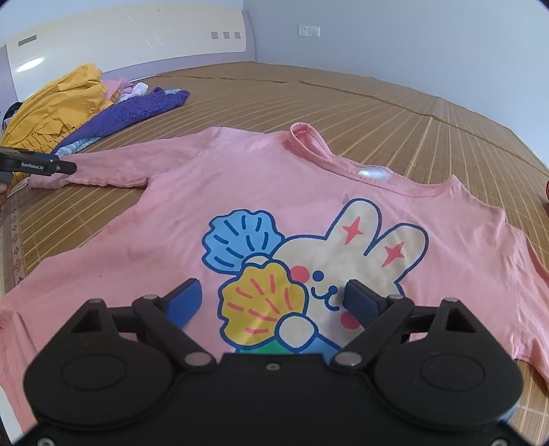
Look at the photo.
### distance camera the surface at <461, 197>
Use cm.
About 20.6 cm from the camera.

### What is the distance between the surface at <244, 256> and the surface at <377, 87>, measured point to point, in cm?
approx 98.2 cm

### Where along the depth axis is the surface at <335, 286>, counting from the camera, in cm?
Roughly 14.6 cm from the viewpoint.

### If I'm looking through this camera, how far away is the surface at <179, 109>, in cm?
Estimated at 47.0 cm.

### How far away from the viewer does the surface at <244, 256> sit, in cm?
About 16.4 cm from the camera.

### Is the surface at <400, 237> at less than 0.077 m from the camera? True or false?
False.

